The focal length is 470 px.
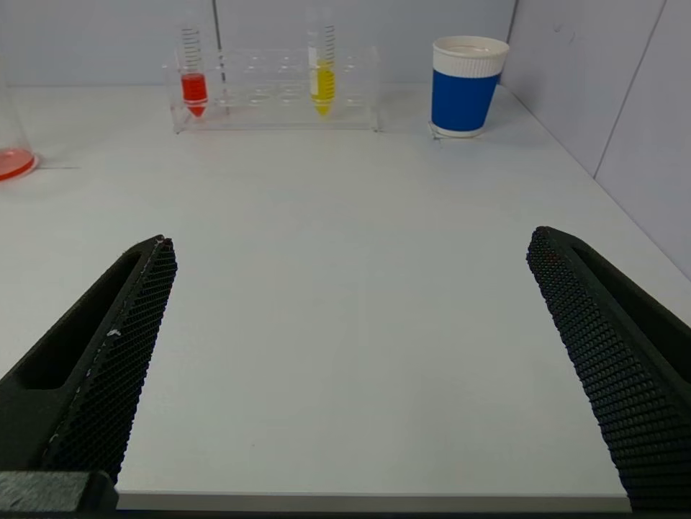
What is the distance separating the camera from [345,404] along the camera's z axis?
0.822ft

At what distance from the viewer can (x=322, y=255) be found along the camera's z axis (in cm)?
35.5

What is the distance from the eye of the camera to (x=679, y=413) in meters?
0.074

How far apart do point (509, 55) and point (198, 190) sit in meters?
0.482

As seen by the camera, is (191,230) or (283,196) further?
(283,196)

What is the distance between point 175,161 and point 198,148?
3.6 centimetres

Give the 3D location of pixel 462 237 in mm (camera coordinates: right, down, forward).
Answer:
(92, -17, 379)

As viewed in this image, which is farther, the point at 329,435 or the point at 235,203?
the point at 235,203

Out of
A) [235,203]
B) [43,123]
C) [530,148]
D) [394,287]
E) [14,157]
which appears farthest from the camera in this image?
[43,123]

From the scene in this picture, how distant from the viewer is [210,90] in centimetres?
58.1

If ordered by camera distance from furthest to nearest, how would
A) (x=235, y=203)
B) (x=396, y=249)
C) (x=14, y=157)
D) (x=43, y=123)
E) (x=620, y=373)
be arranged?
(x=43, y=123) > (x=14, y=157) > (x=235, y=203) > (x=396, y=249) > (x=620, y=373)

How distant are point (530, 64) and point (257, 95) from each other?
345mm

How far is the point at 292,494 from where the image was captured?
8.28 inches

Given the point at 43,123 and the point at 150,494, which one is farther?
the point at 43,123

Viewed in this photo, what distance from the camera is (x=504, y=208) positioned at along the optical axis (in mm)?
417

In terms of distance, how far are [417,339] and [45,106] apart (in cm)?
60.2

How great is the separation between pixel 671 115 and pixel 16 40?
77.7 centimetres

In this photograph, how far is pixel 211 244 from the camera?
14.30 inches

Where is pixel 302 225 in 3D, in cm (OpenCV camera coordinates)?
(-3.6, -2.8, 38.7)

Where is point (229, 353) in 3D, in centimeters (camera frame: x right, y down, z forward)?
(-7.0, 5.6, 27.6)

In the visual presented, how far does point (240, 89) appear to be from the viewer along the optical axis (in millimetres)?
613

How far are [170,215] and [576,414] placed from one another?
331 millimetres

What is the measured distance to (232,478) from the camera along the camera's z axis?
216mm
